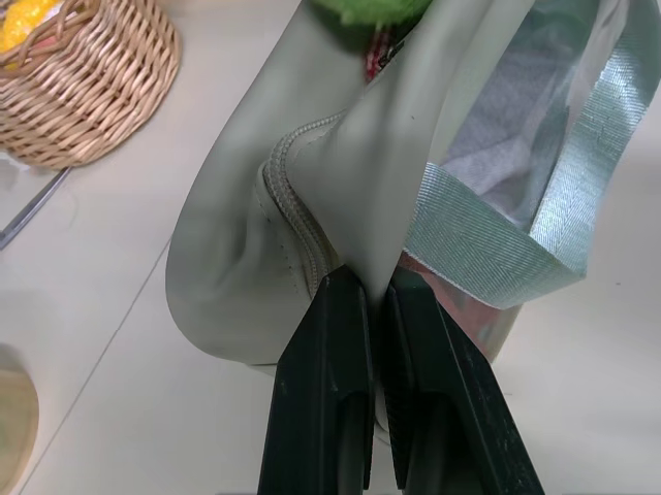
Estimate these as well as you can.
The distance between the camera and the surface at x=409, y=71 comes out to 8.7 centimetres.
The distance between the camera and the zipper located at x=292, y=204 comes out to 9.9 centimetres.
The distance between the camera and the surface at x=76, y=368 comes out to 29.3 centimetres.
